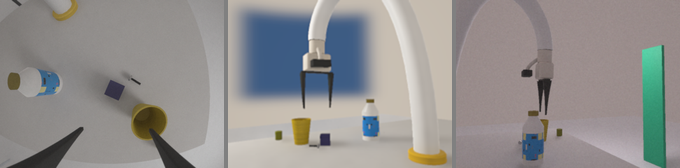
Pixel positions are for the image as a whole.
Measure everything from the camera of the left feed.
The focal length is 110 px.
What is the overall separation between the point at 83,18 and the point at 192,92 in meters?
0.383

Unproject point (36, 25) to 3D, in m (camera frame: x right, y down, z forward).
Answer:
(-0.291, -0.220, 0.285)

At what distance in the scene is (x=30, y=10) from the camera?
0.295m

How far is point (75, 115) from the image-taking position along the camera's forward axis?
26.1 centimetres

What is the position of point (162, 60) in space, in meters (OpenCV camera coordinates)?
(0.128, -0.060, 0.245)

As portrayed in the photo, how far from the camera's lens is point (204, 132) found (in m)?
0.224

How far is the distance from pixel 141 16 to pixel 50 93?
12.64 inches

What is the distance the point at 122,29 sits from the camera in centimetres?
25.5

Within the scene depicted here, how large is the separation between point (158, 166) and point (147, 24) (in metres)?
1.262

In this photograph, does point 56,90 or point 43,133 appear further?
point 43,133

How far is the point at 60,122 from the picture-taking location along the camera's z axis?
0.869 feet

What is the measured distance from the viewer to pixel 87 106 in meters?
0.259

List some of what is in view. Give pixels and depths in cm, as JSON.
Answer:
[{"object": "cup", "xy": [148, 121], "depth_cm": 22.8}, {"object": "bolt", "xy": [134, 80], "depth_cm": 24.1}, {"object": "cube", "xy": [114, 90], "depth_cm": 22.0}, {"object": "bottle", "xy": [35, 82], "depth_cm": 16.4}]

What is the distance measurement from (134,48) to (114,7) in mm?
149

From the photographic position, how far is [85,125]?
25.8 centimetres

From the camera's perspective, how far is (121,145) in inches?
9.79

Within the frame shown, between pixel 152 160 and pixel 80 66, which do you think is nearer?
pixel 80 66

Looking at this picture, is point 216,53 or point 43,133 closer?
point 43,133
